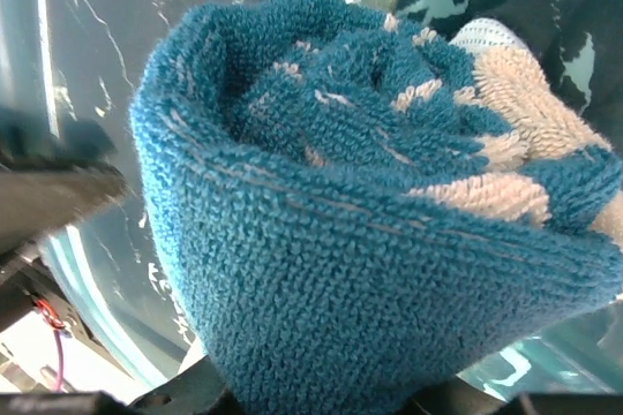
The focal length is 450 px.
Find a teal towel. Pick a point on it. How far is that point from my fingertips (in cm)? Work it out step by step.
Where the fingertips would meet: pixel (318, 312), depth ~ 14.9 cm
Teal towel: pixel (354, 238), depth ~ 5.9 cm
Forward = object depth - fingertip depth = 5.9 - 14.9 = -9.0 cm
Right of the fingertips ~ 0.6 cm
Down from the fingertips ~ -2.1 cm
Total distance = sqrt(forward**2 + right**2 + down**2) = sqrt((-9.0)**2 + 0.6**2 + (-2.1)**2) = 9.3 cm
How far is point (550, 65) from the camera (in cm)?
11.8
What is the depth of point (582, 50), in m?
0.11
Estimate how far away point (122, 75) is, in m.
0.21
